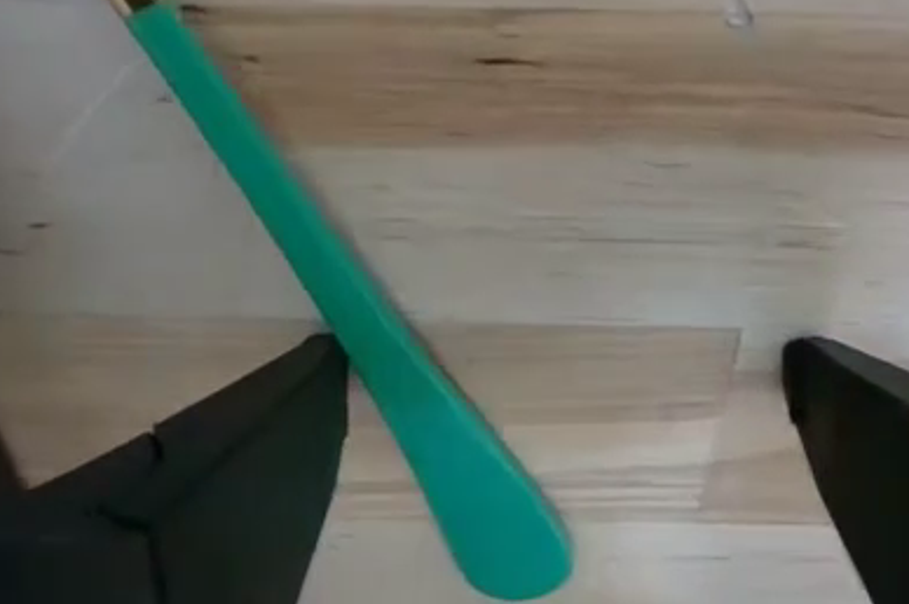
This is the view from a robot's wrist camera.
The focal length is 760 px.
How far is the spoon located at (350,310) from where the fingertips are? 0.034 meters.
